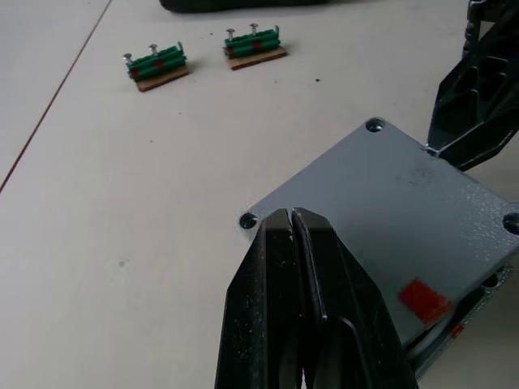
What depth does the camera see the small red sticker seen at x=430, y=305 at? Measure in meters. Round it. 0.10 m from the camera.
